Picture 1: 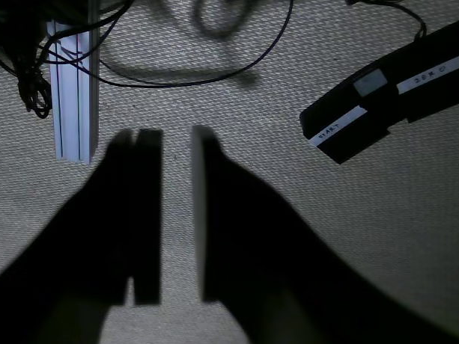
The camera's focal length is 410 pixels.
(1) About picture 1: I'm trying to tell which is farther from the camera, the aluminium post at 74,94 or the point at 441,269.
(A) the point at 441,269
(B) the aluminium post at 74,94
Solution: A
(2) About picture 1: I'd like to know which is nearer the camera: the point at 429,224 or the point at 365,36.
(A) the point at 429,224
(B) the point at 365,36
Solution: B
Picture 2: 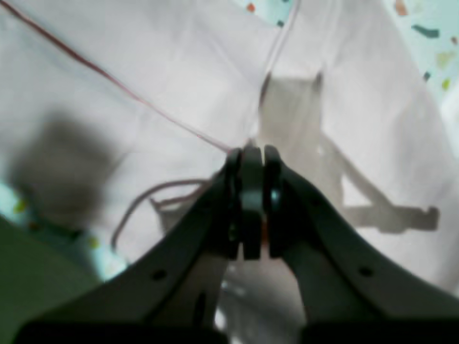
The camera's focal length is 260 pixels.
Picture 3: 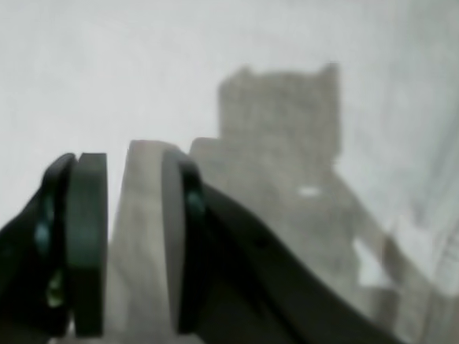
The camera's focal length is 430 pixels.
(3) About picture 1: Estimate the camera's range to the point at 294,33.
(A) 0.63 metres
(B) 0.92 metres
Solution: A
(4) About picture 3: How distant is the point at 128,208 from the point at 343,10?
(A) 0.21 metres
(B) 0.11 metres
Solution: B
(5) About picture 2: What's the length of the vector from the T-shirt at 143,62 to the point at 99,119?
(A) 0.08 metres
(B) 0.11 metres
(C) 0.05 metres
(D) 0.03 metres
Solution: C
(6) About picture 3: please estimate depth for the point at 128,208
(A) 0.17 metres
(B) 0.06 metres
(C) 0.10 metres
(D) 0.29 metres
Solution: A
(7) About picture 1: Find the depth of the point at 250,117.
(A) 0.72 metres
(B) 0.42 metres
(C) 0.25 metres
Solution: A
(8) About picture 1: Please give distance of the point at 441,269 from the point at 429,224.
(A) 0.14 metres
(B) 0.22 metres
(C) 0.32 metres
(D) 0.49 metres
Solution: A
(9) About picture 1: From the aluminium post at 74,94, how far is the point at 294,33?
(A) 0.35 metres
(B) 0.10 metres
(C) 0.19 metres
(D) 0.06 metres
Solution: A
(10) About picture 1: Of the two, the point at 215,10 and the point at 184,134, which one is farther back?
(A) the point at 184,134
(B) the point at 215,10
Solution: A
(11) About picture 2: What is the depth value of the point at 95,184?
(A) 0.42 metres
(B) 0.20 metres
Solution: B
